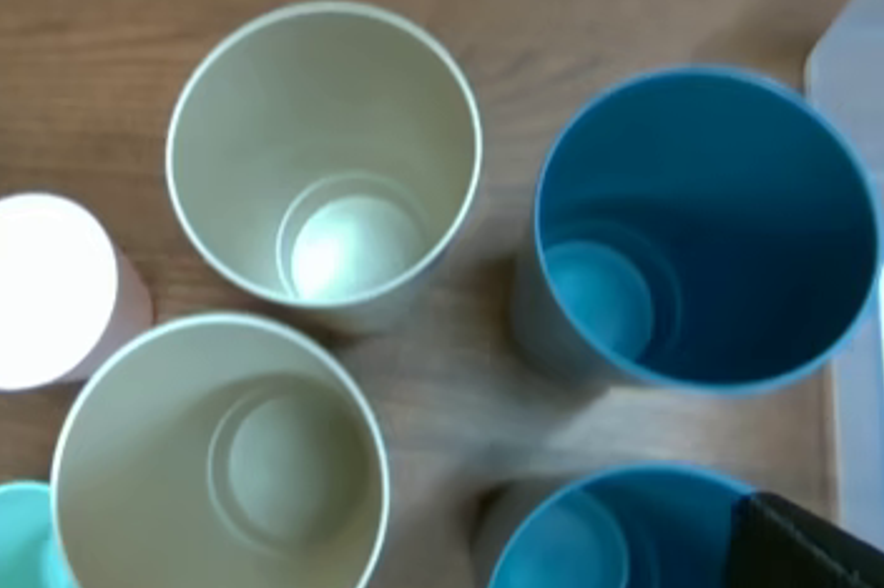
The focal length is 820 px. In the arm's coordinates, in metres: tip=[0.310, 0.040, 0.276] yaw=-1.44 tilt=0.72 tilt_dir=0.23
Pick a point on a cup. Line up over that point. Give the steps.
Cup: at (325, 116)
Going straight down, the gripper lands at: (368, 481)
Error right in the image ≈ -0.019 m
Error up in the image ≈ 0.132 m
Image right, in the arm's axes = (cos(yaw), sin(yaw)) = (cos(-1.44), sin(-1.44)) = (0.130, -0.991)
Image up, in the arm's axes = (-sin(yaw), cos(yaw)) = (0.991, 0.130)
Move = error right · image right + error up · image up = -0.019 · (0.130, -0.991) + 0.132 · (0.991, 0.130) = (0.128, 0.036) m
New position = tip + move = (0.310, 0.040) + (0.128, 0.036) = (0.438, 0.076) m
Length of the move = √(0.128² + 0.036²) = 0.133 m
Lined up to begin with (within 0.02 m)? 0.133 ≥ 0.02, so no
